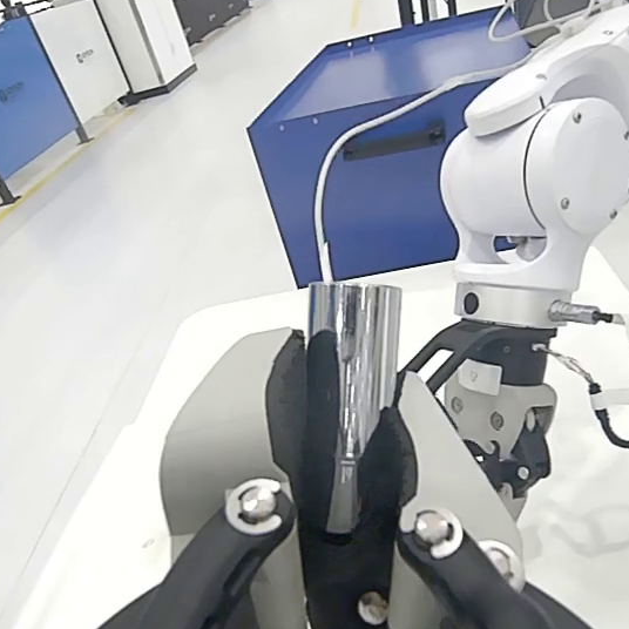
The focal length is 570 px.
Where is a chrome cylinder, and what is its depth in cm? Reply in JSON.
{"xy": [354, 319], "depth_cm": 11.2}
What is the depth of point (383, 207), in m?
0.812
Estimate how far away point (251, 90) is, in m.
4.948
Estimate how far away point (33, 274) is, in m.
2.824
